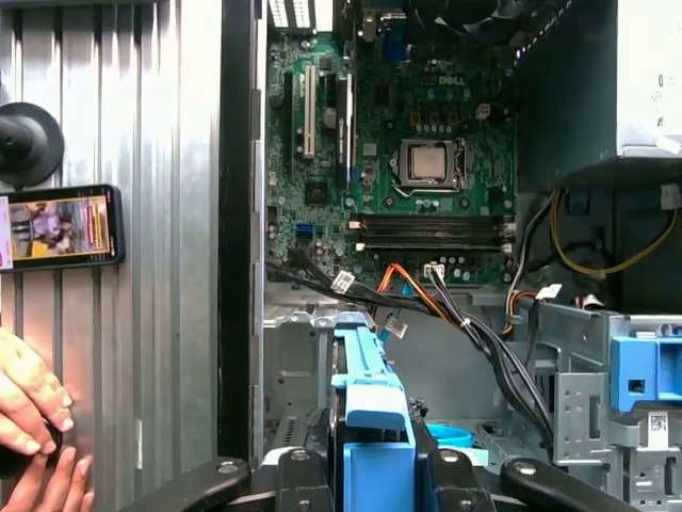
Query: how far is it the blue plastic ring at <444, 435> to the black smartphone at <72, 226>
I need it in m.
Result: Around 0.388 meters.
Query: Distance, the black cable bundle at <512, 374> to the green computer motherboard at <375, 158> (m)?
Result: The distance is about 0.231 meters.
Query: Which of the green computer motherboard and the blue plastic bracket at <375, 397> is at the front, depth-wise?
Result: The closer one is the blue plastic bracket.
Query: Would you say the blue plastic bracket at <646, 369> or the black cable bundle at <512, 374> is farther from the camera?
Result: Farther: the black cable bundle
